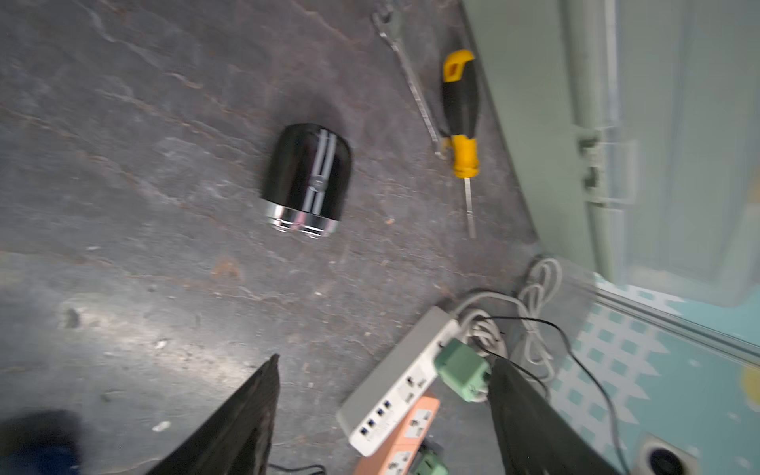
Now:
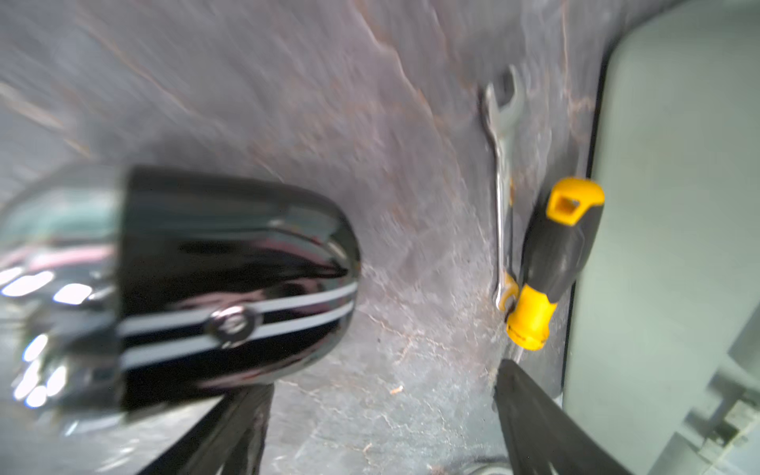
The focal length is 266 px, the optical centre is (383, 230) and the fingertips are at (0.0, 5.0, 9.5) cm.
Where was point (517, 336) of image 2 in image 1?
[458, 171]
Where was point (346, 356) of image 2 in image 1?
[350, 195]
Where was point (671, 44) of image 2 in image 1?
out of view
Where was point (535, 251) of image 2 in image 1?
[448, 108]
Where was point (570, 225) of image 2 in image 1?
[457, 79]
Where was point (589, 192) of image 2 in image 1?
[463, 55]
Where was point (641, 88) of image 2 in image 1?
out of view
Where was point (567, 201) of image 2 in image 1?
[451, 67]
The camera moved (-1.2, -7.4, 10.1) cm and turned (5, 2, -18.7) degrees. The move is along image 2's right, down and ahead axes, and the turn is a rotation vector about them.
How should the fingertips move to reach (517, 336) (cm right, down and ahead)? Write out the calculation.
In image 1: (458, 171)
Lens distortion: small, but non-square pixels can throw off triangulation
Estimated depth ≈ 18.2 cm
Right of the camera ≈ 9.2 cm
Down from the camera ≈ 6.8 cm
From the fingertips = (right, down, depth) − fingertips = (9.2, 6.8, 18.2) − (0.0, 5.0, 9.5) = (9.2, 1.8, 8.7) cm
Between the fingers? no
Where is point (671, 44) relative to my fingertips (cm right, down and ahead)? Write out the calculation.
In image 1: out of view, so can't triangulate
Estimated depth ≈ 11.7 cm
Right of the camera ≈ 12.8 cm
Down from the camera ≈ -7.7 cm
From the fingertips = (right, down, depth) − fingertips = (12.8, -7.7, 11.7) − (0.0, 5.0, 9.5) = (12.8, -12.7, 2.2) cm
Between the fingers? no
